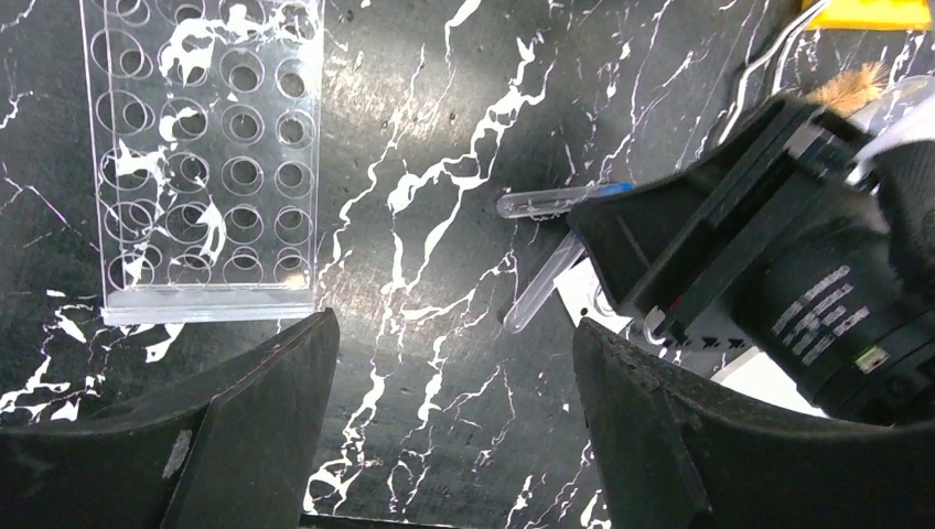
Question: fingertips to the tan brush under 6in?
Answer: No.

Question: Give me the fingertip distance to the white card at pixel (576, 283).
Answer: That's about 6.2in.

